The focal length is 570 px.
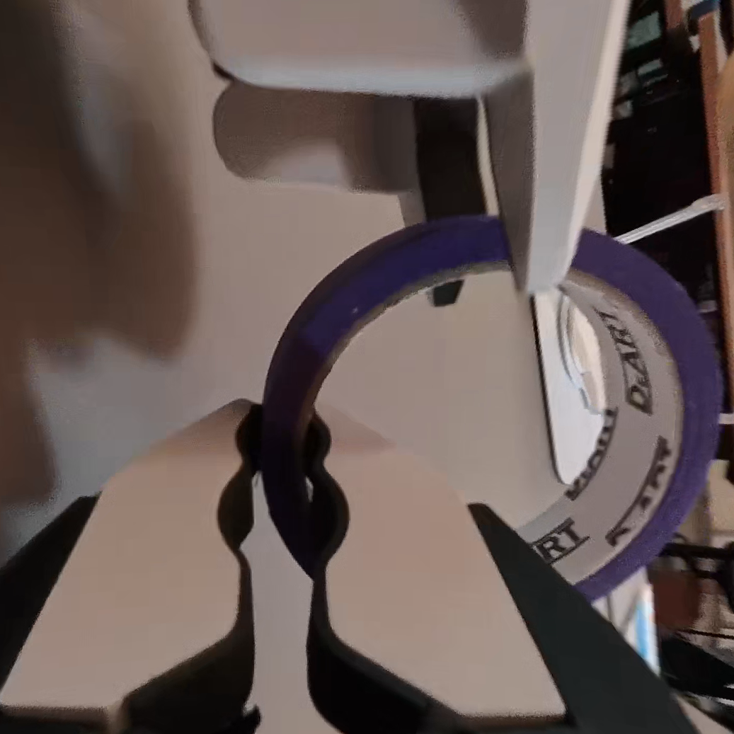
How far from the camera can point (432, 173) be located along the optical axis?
142 millimetres

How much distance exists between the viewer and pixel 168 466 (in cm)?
9.8

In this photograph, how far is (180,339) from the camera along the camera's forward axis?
0.571 ft

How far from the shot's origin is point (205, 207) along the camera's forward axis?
0.19 meters

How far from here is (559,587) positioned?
8.2cm

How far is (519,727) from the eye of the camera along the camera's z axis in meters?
0.06

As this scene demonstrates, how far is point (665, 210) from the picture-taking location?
1.86 meters

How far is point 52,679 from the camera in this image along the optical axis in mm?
58

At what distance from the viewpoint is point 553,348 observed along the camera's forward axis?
481 millimetres
